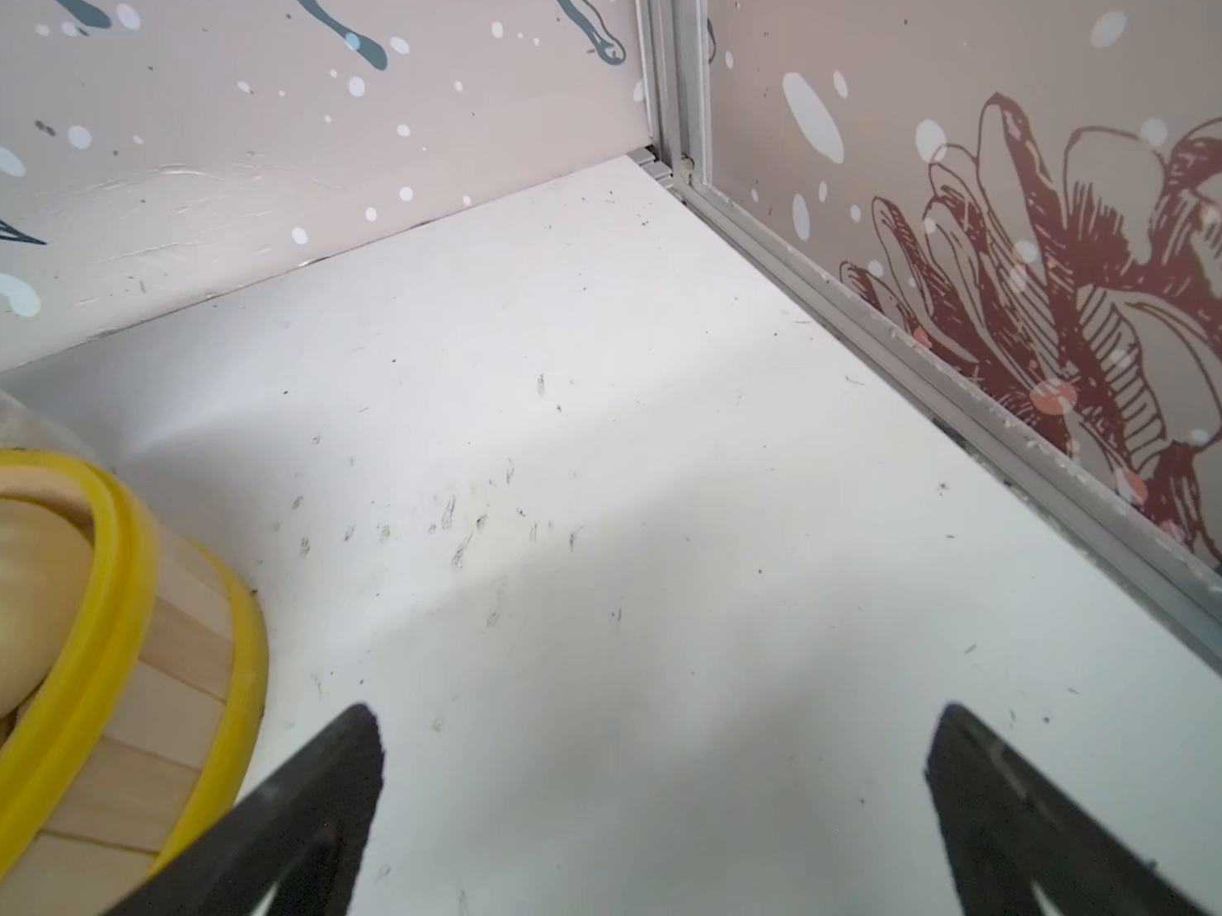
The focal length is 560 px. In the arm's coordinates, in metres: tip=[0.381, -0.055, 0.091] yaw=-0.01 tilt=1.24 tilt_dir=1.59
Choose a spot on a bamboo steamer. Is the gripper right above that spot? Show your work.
Bamboo steamer: at (34, 824)
Where the gripper would land: (677, 835)
Error right in the picture ≈ -0.138 m
Error up in the picture ≈ -0.006 m
Picture right, in the arm's axes = (cos(yaw), sin(yaw)) = (cos(-0.01), sin(-0.01)) = (1.000, -0.010)
Picture up, in the arm's axes = (-sin(yaw), cos(yaw)) = (0.010, 1.000)
Move = error right × picture right + error up × picture up = -0.138 × (1.000, -0.010) + (-0.006) × (0.010, 1.000) = (-0.138, -0.005) m
New position = tip + move = (0.381, -0.055) + (-0.138, -0.005) = (0.243, -0.060) m
Length of the move = √((-0.138)² + (-0.005)²) = 0.138 m
Lined up (within 0.02 m)? 0.138 ≥ 0.02, so no
